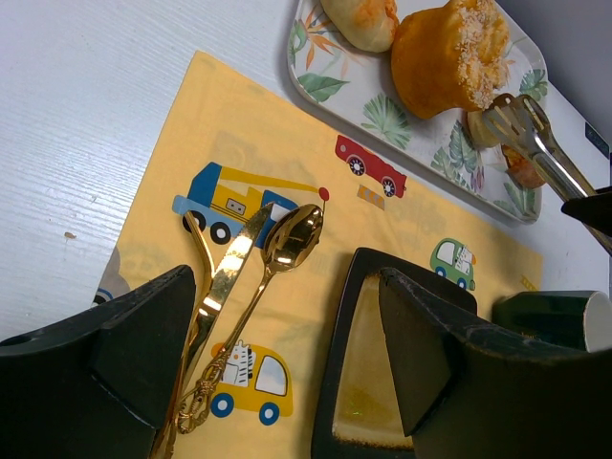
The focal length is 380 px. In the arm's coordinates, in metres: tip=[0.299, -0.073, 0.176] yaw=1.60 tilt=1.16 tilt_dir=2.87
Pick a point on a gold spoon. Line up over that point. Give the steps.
Gold spoon: pixel (292, 239)
Going straight down, the gripper lands at: (172, 287)
Gap right in the image ~ 0.088 m
Gap up in the image ~ 0.041 m
Image right, in the arm's axes = (cos(yaw), sin(yaw)) = (cos(1.60), sin(1.60)) = (-0.029, 1.000)
Image up, in the arm's axes = (-sin(yaw), cos(yaw)) = (-1.000, -0.029)
Move = gap right * image right + gap up * image up = 0.088 * (-0.029, 1.000) + 0.041 * (-1.000, -0.029) = (-0.044, 0.087) m
Target = tip + move = (0.299, -0.073) + (-0.044, 0.087) = (0.255, 0.014) m
Distance to move = sqrt((-0.044)**2 + 0.087**2) = 0.097 m
Lined up before the move (within 0.02 m)? 0.097 >= 0.02, so no
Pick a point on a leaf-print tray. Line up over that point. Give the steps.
Leaf-print tray: pixel (340, 78)
Going straight down, the gripper lands at: (172, 287)
Gap right in the image ~ 0.151 m
Gap up in the image ~ 0.218 m
Image right, in the arm's axes = (cos(yaw), sin(yaw)) = (cos(1.60), sin(1.60)) = (-0.029, 1.000)
Image up, in the arm's axes = (-sin(yaw), cos(yaw)) = (-1.000, -0.029)
Move = gap right * image right + gap up * image up = 0.151 * (-0.029, 1.000) + 0.218 * (-1.000, -0.029) = (-0.222, 0.145) m
Target = tip + move = (0.299, -0.073) + (-0.222, 0.145) = (0.077, 0.072) m
Distance to move = sqrt((-0.222)**2 + 0.145**2) = 0.265 m
Lined up before the move (within 0.02 m)? 0.265 >= 0.02, so no
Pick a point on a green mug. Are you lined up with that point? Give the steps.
Green mug: pixel (570, 319)
Going straight down, the gripper lands at: (172, 287)
Gap right in the image ~ 0.395 m
Gap up in the image ~ -0.029 m
Image right, in the arm's axes = (cos(yaw), sin(yaw)) = (cos(1.60), sin(1.60)) = (-0.029, 1.000)
Image up, in the arm's axes = (-sin(yaw), cos(yaw)) = (-1.000, -0.029)
Move = gap right * image right + gap up * image up = 0.395 * (-0.029, 1.000) + (-0.029) * (-1.000, -0.029) = (0.018, 0.396) m
Target = tip + move = (0.299, -0.073) + (0.018, 0.396) = (0.317, 0.323) m
Distance to move = sqrt(0.018**2 + 0.396**2) = 0.396 m
Lined up (within 0.02 m)? 0.396 >= 0.02, so no
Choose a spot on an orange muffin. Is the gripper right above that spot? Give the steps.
Orange muffin: pixel (447, 53)
Going straight down, the gripper lands at: (172, 287)
Gap right in the image ~ 0.210 m
Gap up in the image ~ 0.220 m
Image right, in the arm's axes = (cos(yaw), sin(yaw)) = (cos(1.60), sin(1.60)) = (-0.029, 1.000)
Image up, in the arm's axes = (-sin(yaw), cos(yaw)) = (-1.000, -0.029)
Move = gap right * image right + gap up * image up = 0.210 * (-0.029, 1.000) + 0.220 * (-1.000, -0.029) = (-0.226, 0.204) m
Target = tip + move = (0.299, -0.073) + (-0.226, 0.204) = (0.073, 0.131) m
Distance to move = sqrt((-0.226)**2 + 0.204**2) = 0.304 m
Lined up (within 0.02 m)? 0.304 >= 0.02, so no
